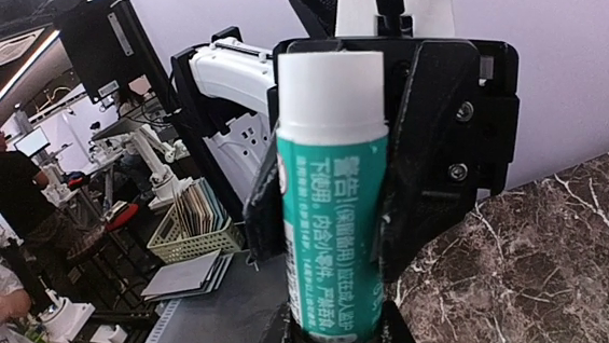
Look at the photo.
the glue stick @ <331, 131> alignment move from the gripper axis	left 0.1 cm; up 5.8 cm
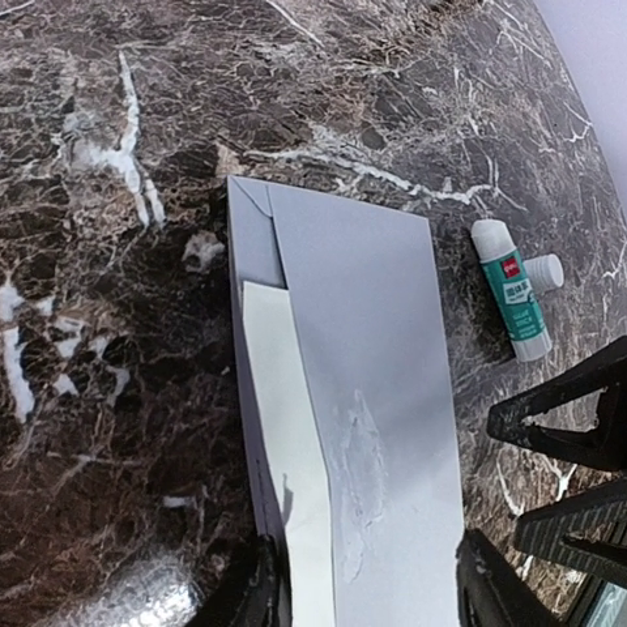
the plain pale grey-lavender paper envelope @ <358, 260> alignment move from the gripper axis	left 0.4 cm; up 3.1 cm
